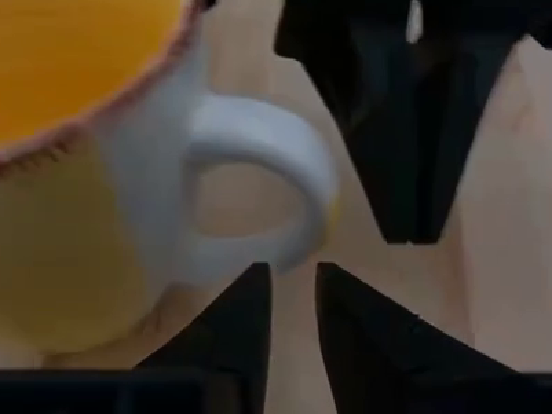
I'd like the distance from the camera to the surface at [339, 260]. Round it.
roughly 17 centimetres

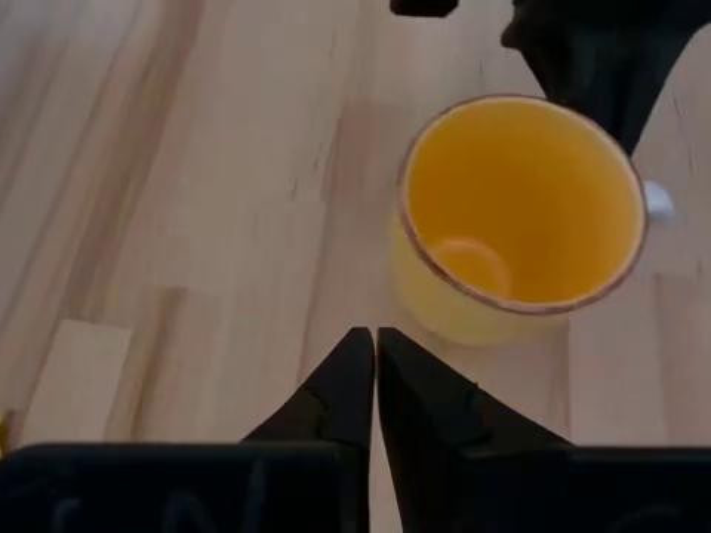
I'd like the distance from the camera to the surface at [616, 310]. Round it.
roughly 27 centimetres

